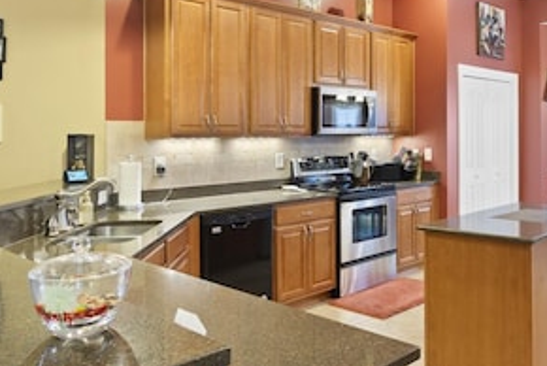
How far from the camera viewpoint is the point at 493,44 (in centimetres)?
594

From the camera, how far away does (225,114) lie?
4352mm

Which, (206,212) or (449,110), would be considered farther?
(449,110)

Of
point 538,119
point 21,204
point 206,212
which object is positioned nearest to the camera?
point 21,204

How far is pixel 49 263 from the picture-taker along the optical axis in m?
0.98

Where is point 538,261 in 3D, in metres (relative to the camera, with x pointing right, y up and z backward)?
(1.27, -0.38, -2.55)

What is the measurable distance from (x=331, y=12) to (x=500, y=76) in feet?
7.37

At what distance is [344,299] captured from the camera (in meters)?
4.68

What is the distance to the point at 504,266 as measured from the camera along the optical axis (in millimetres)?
2622

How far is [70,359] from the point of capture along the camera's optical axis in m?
0.81

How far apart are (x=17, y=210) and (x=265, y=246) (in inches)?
69.6

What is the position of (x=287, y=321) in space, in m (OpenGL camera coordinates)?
(0.05, -0.34, -1.46)

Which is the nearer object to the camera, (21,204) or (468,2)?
(21,204)

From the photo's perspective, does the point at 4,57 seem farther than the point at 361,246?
No

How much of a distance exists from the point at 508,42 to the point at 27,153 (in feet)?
16.7

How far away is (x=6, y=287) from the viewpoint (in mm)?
1216

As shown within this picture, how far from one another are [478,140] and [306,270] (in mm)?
2712

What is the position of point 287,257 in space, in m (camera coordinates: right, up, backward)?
(0.14, -0.54, -4.31)

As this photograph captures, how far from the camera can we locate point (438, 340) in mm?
2961

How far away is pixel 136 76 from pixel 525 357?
10.2 ft

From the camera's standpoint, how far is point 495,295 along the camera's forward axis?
2.68 m

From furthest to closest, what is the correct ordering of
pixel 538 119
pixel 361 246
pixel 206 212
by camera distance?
pixel 538 119 → pixel 361 246 → pixel 206 212

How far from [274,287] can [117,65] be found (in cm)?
192
